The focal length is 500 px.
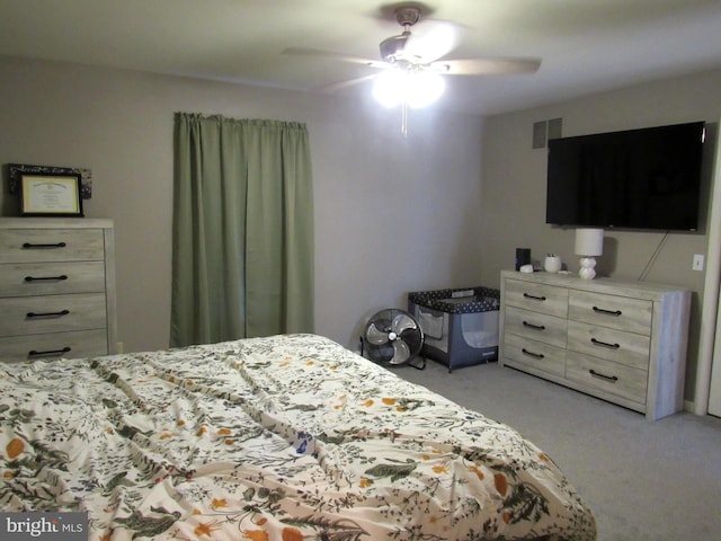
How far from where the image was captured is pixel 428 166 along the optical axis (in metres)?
4.84

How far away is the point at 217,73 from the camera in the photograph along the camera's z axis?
360 cm

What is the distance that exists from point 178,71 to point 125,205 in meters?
1.03

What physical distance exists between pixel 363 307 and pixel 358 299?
0.09 metres

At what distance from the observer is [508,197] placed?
16.2ft

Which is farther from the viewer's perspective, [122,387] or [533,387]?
[533,387]

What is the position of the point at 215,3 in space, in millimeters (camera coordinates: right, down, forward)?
(-673, -1239, 2320)

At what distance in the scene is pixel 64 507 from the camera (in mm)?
1205

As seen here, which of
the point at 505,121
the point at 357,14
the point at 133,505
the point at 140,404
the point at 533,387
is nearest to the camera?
the point at 133,505

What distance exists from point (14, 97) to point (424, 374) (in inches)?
139

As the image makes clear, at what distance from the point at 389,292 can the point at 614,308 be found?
1962mm

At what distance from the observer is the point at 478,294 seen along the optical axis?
16.6 ft

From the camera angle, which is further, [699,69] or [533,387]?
[533,387]

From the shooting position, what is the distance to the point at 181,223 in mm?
3707

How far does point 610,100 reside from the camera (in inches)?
155

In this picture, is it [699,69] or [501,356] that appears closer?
[699,69]

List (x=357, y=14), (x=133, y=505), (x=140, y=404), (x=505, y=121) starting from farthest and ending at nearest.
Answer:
1. (x=505, y=121)
2. (x=357, y=14)
3. (x=140, y=404)
4. (x=133, y=505)

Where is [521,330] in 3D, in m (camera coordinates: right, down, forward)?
(1.35, 0.51, 4.21)

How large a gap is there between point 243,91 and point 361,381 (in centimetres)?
275

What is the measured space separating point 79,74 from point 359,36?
2.00 m

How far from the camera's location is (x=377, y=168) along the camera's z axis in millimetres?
4551

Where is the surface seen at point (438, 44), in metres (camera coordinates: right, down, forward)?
(0.36, -1.03, 2.28)

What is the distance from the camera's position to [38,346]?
9.64 feet
